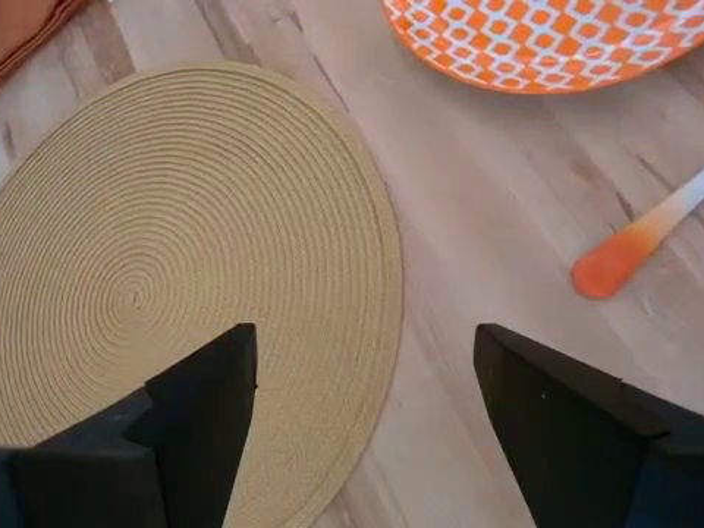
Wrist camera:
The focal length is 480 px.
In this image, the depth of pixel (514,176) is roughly 10.6in.
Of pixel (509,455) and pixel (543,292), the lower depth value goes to pixel (509,455).
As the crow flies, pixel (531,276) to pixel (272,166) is 6.9in.
